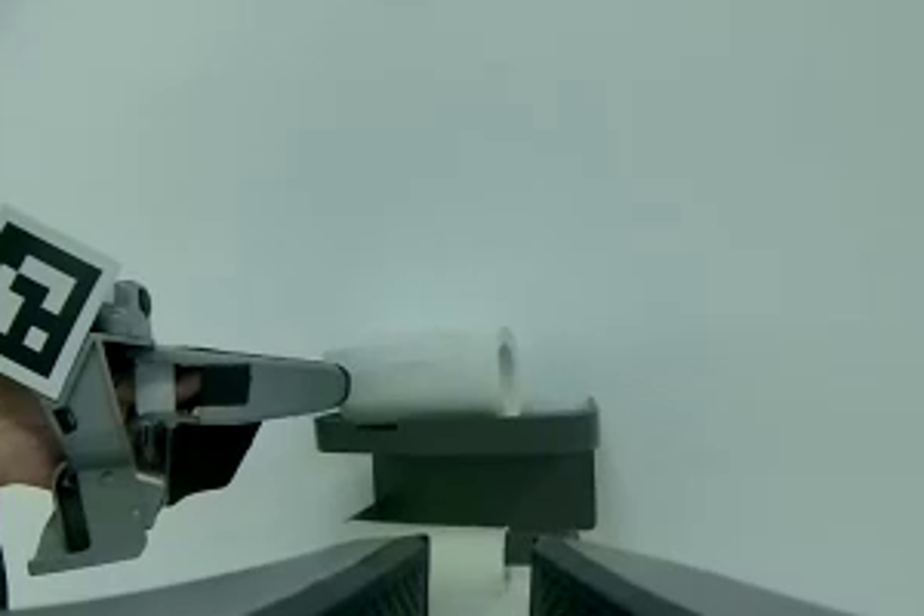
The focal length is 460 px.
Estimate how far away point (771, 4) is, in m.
0.314
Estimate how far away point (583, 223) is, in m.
0.322
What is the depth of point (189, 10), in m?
0.448
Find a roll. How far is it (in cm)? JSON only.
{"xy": [432, 374], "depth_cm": 23.9}
